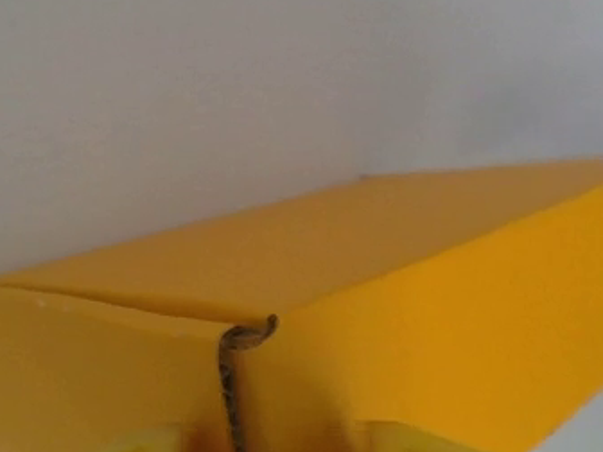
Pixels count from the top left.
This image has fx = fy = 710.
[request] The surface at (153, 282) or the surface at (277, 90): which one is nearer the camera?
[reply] The closer one is the surface at (153, 282).
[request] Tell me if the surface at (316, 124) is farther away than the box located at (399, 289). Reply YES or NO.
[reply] YES
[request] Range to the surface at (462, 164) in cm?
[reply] It's roughly 30.9 cm from the lens.
